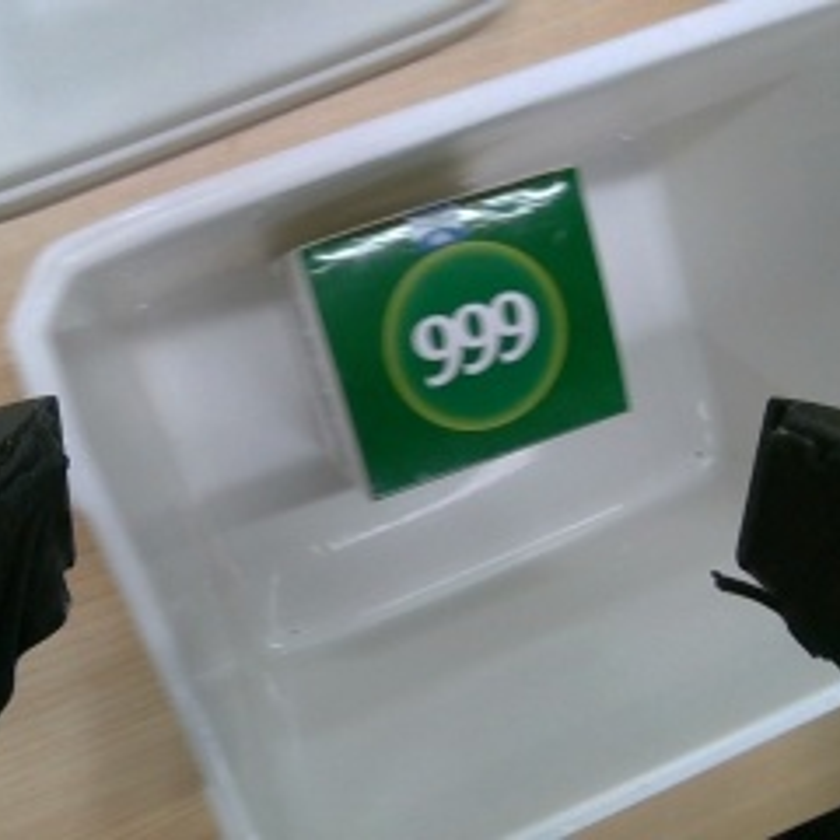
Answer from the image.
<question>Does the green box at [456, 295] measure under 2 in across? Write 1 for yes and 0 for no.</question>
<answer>0</answer>
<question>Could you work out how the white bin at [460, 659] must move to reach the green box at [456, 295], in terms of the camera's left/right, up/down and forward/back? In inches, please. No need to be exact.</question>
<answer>1 in to the left / 5 in up / 3 in back</answer>
